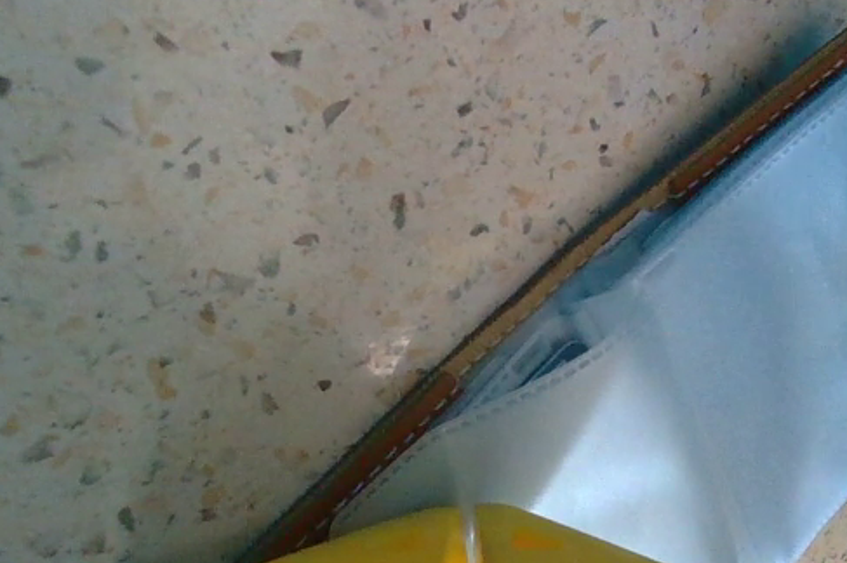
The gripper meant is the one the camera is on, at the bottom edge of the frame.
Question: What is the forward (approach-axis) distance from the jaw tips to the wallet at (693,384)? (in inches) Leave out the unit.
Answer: 0.9

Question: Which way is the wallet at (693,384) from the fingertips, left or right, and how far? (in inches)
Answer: right: 1.4

